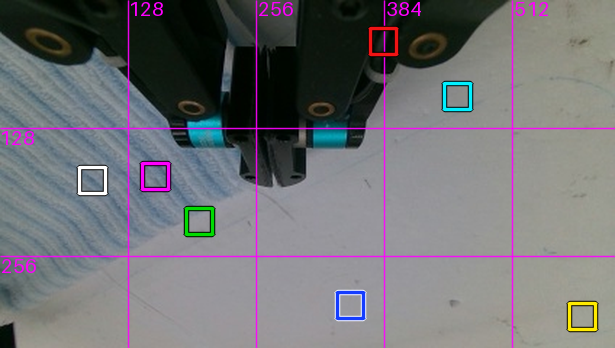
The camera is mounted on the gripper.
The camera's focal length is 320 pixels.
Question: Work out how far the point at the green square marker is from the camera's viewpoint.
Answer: 168 millimetres

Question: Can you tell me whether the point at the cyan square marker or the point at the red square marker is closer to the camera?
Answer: the point at the red square marker

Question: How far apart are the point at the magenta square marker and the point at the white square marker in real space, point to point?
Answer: 40 millimetres

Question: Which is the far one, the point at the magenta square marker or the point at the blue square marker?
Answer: the point at the blue square marker

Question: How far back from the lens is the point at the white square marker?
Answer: 160 millimetres

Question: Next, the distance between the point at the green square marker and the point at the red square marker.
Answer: 141 millimetres

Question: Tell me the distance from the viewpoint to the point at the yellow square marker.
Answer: 177 millimetres

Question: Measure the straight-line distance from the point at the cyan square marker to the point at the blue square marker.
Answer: 142 millimetres

